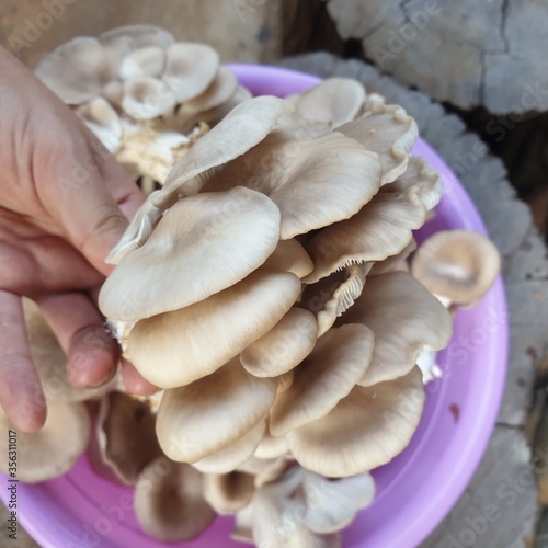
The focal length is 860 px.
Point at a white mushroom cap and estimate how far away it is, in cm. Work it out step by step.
Location: (193, 253)
Edges: (101, 308), (274, 205)
Size in the image = √((274 - 101)² + (308 - 205)²) = 201 px
True size ≈ 7.5 cm
Depth = focal length × true size / size in the image = 860 × 7.5 / 201 = 32.1 cm
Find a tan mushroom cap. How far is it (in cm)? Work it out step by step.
Location: (307, 179)
Edges: (210, 179), (379, 181)
Size in the image = √((379 - 210)² + (181 - 179)²) = 169 px
True size ≈ 6.7 cm
Depth = focal length × true size / size in the image = 860 × 6.7 / 169 = 34.1 cm
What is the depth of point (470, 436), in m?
0.504
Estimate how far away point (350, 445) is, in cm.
37.8
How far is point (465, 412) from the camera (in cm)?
51.2
